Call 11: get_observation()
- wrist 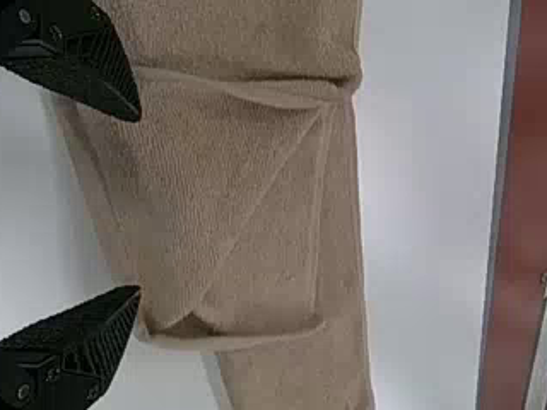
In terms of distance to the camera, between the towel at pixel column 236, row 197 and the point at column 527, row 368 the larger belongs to the point at column 527, row 368.
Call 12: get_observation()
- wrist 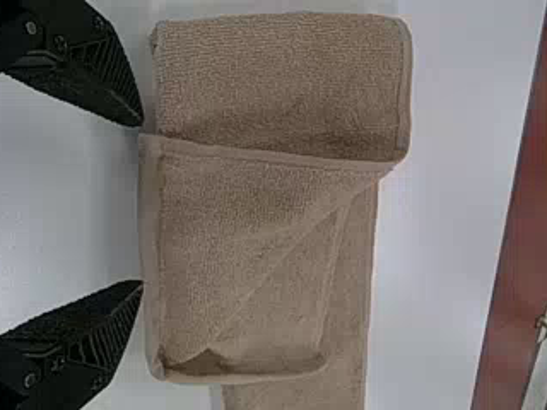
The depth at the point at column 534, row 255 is 95.0 inches.
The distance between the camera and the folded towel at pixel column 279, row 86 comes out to 9.5 inches.
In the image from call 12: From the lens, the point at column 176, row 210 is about 8.8 inches away.
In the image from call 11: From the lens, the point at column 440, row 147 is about 15.0 inches away.
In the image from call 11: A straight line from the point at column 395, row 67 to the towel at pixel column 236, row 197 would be 7.3 inches long.
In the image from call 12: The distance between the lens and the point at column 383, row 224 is 13.9 inches.
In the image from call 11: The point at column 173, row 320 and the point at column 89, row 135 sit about 5.2 inches from each other.
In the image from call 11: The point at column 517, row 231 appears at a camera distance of 93.3 inches.
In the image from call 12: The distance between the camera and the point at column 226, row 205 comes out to 9.1 inches.
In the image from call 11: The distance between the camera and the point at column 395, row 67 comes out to 12.4 inches.
